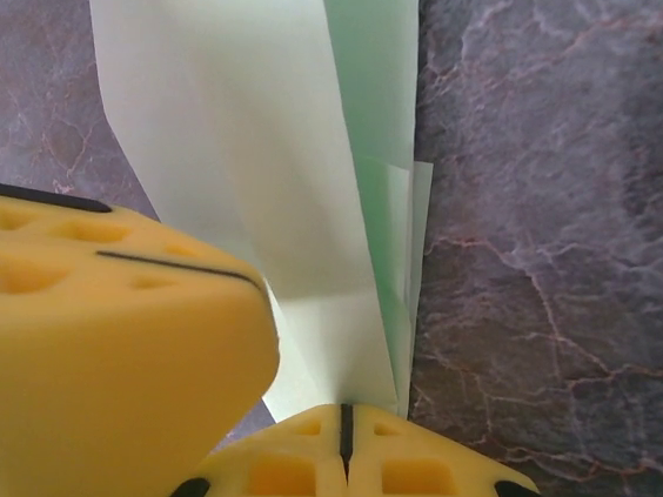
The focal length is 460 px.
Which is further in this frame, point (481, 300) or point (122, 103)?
point (122, 103)

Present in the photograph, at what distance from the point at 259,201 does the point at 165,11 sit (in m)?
0.05

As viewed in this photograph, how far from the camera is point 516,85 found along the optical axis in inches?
2.38

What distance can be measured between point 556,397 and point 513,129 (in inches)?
1.56

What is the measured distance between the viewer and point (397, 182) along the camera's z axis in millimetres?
73

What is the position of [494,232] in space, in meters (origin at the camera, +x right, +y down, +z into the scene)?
(0.024, -0.002, 0.067)

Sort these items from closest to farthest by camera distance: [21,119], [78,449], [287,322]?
1. [78,449]
2. [287,322]
3. [21,119]

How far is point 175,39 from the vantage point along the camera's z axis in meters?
0.10

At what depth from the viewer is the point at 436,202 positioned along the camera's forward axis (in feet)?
0.23

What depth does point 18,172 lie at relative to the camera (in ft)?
0.57

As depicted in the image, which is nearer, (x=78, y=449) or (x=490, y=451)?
(x=78, y=449)

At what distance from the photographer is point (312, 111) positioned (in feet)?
0.26

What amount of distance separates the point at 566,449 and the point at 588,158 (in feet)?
0.14

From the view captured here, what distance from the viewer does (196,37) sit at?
96 millimetres

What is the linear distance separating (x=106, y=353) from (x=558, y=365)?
0.06 m

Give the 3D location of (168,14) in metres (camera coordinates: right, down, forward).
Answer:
(-0.035, -0.050, 0.100)

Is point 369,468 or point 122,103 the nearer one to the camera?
point 369,468

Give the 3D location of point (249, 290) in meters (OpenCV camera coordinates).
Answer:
(-0.011, 0.006, 0.061)

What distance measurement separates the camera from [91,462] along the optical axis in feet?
0.15

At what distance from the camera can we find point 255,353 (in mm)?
62

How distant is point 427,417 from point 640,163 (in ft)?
0.18

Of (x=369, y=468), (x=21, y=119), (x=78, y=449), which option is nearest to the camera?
(x=78, y=449)

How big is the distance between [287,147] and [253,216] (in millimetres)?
18
